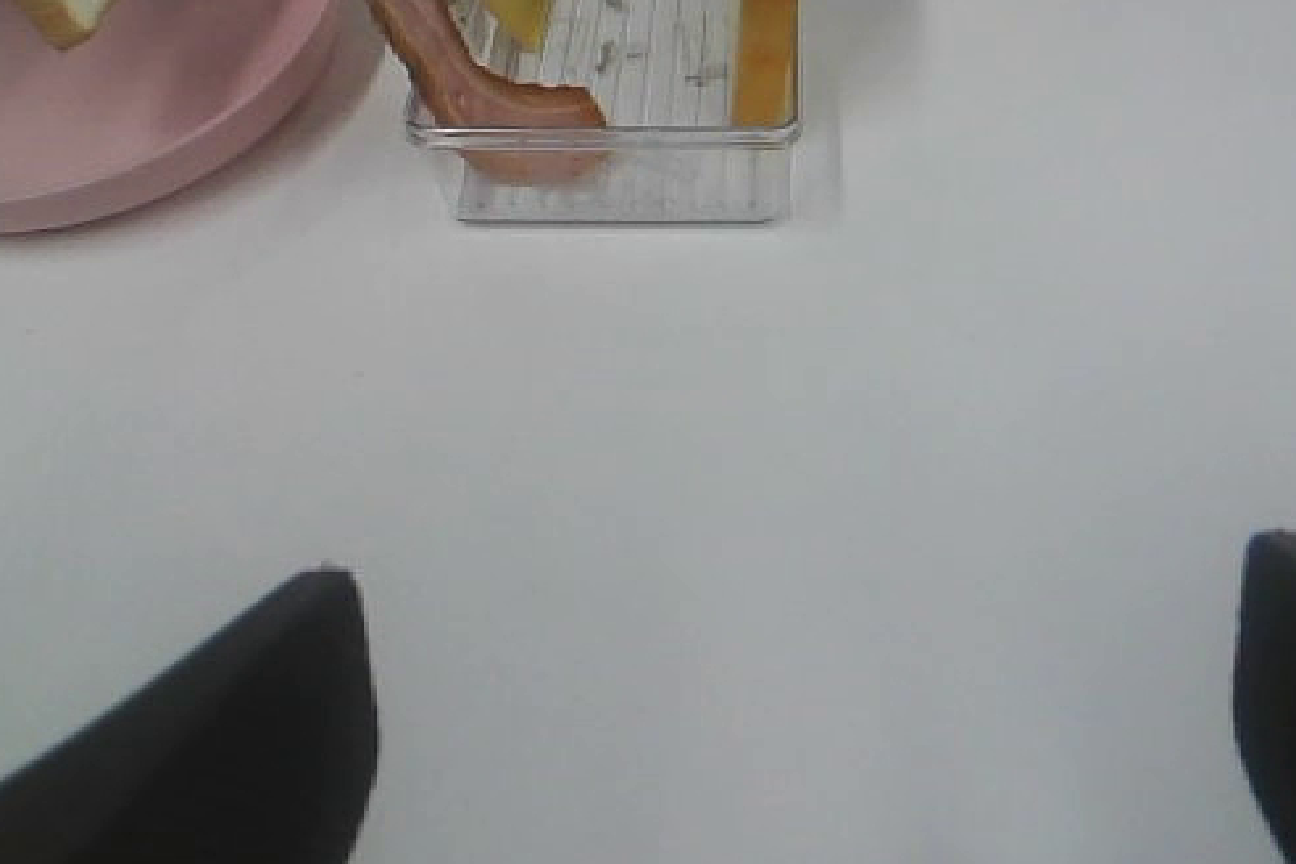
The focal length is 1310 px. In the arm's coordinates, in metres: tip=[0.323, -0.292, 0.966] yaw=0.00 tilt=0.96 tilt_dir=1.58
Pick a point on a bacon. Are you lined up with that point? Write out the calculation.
Bacon: pixel (464, 96)
Where the gripper would land if lowered vertically: below the picture
Error right in the picture ~ -0.105 m
Error up in the picture ~ 0.270 m
Picture right, in the arm's axes = (cos(yaw), sin(yaw)) = (cos(0.00), sin(0.00)) = (1.000, 0.000)
Picture up, in the arm's axes = (-sin(yaw), cos(yaw)) = (0.000, 1.000)
Move = error right * picture right + error up * picture up = -0.105 * (1.000, 0.000) + 0.270 * (0.000, 1.000) = (-0.105, 0.270) m
Target = tip + move = (0.323, -0.292) + (-0.105, 0.270) = (0.218, -0.022) m
Distance to move = sqrt((-0.105)**2 + 0.270**2) = 0.290 m
Lined up (within 0.02 m)? 0.290 >= 0.02, so no
